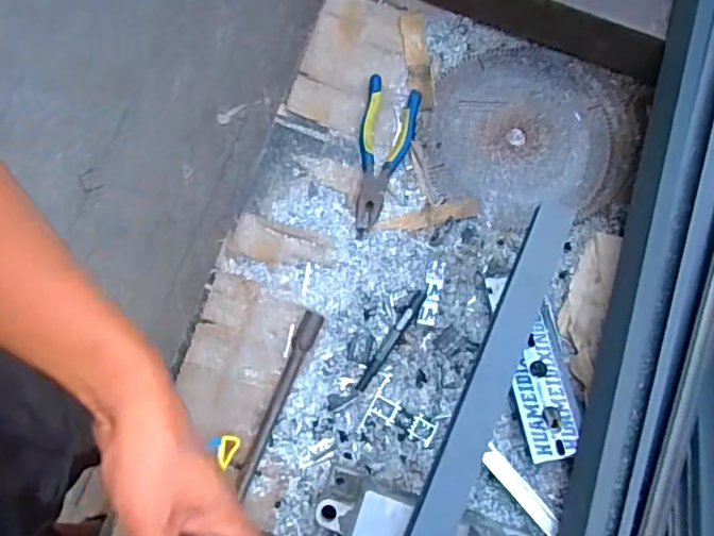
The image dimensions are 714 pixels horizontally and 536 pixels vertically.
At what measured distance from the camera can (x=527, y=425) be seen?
0.65 metres

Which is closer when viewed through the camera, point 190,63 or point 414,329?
point 414,329

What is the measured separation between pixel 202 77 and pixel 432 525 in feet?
4.25

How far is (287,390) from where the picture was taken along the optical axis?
2.171 ft

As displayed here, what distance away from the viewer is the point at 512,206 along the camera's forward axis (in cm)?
73.3

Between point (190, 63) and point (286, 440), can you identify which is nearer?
point (286, 440)

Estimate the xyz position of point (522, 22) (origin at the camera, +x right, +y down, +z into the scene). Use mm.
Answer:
(210, -311, 762)

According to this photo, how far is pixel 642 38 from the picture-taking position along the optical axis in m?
0.71

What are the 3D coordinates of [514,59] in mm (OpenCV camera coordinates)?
(205, -272, 782)

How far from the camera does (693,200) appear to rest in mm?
652

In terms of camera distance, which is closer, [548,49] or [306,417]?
[306,417]

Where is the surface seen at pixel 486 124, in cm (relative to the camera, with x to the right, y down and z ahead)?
(16.3, -18.0, 75.8)

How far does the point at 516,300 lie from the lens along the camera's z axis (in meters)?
0.61

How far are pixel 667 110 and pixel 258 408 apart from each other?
1.846 ft

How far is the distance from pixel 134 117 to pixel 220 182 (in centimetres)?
28.6

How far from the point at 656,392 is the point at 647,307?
0.295 ft

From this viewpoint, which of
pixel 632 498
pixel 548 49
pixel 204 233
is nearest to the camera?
pixel 632 498

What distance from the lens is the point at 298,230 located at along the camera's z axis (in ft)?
2.33

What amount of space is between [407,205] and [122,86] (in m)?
1.09

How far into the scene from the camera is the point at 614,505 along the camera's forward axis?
616 mm

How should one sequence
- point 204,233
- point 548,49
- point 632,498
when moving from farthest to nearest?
1. point 204,233
2. point 548,49
3. point 632,498

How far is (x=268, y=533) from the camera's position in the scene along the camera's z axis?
0.61 meters

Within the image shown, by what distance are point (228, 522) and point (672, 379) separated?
1.563ft
